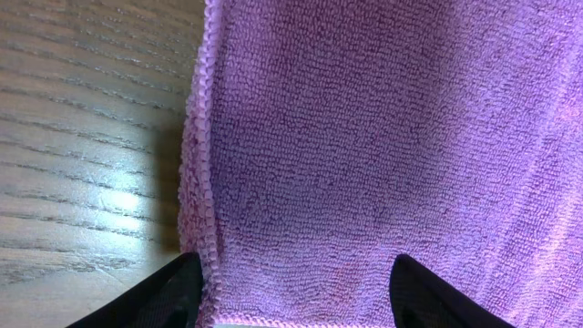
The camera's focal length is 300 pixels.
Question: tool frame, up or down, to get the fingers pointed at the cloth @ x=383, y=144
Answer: The gripper should go up.

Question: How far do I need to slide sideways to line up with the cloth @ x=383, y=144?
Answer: Looks like 1.3 in right.

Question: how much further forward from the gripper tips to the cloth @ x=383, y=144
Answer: Approx. 1.2 in.

